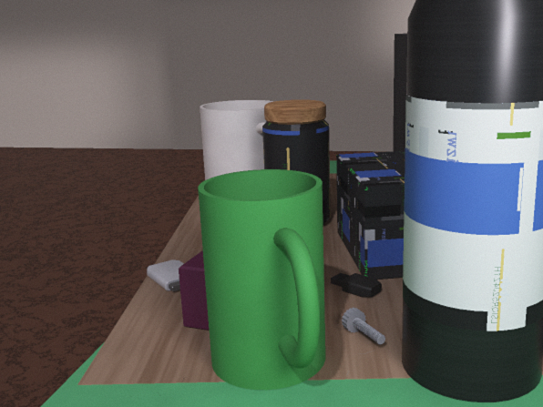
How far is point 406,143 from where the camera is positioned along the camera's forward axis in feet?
1.010

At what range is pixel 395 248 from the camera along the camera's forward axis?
451 mm

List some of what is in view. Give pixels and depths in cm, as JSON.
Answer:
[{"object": "USB stick", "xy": [357, 284], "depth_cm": 43.0}, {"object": "plug", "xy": [166, 274], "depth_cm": 46.8}, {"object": "mug", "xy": [264, 276], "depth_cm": 31.0}, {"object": "bolt", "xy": [358, 324], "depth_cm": 37.5}]

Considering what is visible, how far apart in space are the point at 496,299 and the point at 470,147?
0.075 metres

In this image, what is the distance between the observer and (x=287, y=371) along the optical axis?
1.075ft

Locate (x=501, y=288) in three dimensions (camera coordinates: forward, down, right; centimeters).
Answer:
(28.8, 4.0, 10.9)

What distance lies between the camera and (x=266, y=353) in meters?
0.323

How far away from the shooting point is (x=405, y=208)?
1.039 feet

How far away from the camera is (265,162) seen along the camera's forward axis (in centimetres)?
56.8

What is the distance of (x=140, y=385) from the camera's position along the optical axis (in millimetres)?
341

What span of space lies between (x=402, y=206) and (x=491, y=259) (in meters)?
0.159

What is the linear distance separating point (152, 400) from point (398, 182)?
22.3 cm

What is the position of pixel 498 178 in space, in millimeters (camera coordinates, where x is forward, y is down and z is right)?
(273, -11, 102)

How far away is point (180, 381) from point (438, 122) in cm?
19.4

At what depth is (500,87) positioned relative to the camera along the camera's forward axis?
0.860 feet
